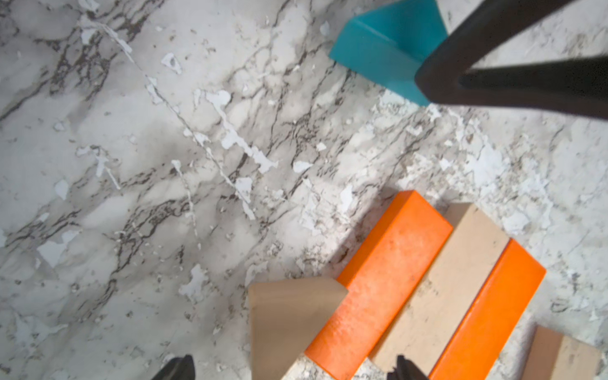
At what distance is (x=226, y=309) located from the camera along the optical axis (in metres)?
0.127

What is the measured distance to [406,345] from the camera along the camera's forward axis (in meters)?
0.133

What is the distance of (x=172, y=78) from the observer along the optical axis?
0.416ft

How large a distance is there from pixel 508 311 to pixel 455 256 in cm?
4.1

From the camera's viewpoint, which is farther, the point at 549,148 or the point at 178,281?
the point at 549,148

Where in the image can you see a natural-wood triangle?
(282, 336)

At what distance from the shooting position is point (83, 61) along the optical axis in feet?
0.388

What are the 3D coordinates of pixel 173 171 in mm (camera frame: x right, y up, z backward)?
(-59, 8, -125)

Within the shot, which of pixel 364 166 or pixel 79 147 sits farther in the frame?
pixel 364 166

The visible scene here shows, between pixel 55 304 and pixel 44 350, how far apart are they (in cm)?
1.8

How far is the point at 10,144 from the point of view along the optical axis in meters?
0.109

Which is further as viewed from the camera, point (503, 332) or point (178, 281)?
point (503, 332)

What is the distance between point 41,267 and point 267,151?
0.352ft

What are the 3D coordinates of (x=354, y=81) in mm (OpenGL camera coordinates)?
(25, 51, -149)

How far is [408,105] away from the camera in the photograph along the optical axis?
156mm

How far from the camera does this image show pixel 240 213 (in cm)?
13.1

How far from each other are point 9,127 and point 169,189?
66 millimetres

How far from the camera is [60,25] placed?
0.117 m
